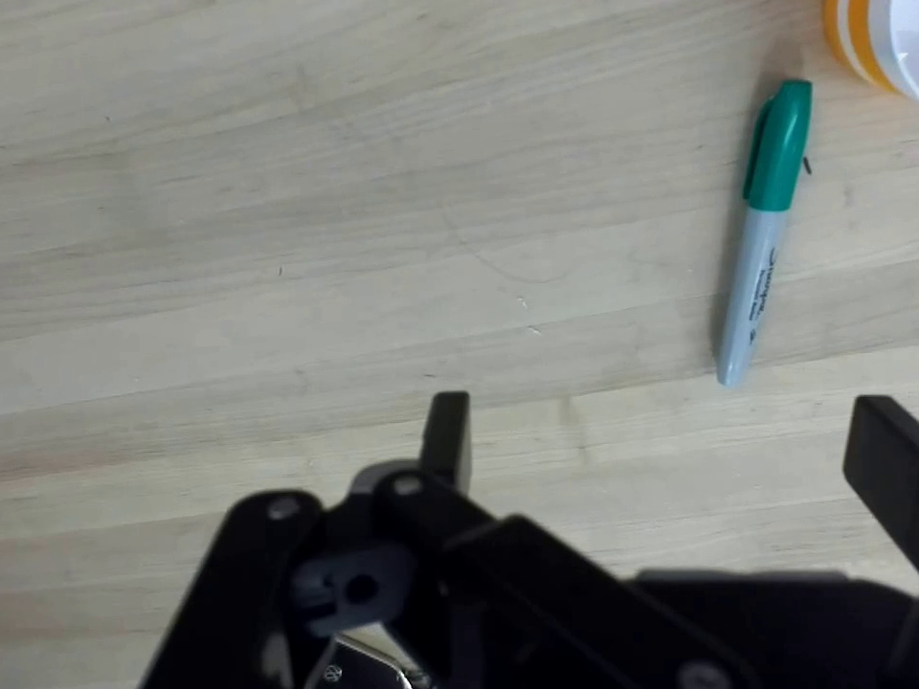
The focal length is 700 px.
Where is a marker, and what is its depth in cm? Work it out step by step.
Position in the image: (782, 122)
Opposite edges: (732, 386), (791, 80)
Apparent span = sqrt((791 - 732)^2 + (386 - 80)^2) = 312 px
Actual span: about 13.4 cm
Depth = focal length * actual span / apparent span = 700 * 13.4 / 312 = 30.1 cm
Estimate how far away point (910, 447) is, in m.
0.135
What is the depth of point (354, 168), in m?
0.319
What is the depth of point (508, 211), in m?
0.321
